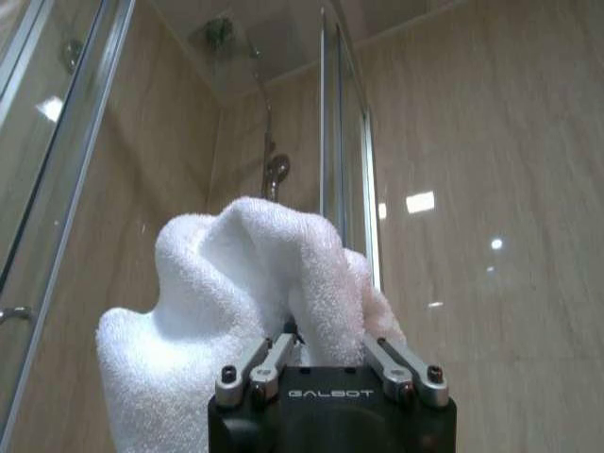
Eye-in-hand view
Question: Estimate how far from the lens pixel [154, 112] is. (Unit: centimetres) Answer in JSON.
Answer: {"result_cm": 102.0}

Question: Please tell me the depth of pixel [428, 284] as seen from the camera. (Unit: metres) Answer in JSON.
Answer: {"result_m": 0.797}

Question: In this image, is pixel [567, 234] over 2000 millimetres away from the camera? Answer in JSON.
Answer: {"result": false}

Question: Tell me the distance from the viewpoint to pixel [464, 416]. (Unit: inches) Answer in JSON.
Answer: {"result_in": 26.7}

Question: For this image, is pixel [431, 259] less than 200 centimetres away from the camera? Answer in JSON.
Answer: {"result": true}

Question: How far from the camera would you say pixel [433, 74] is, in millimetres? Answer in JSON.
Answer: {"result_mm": 985}

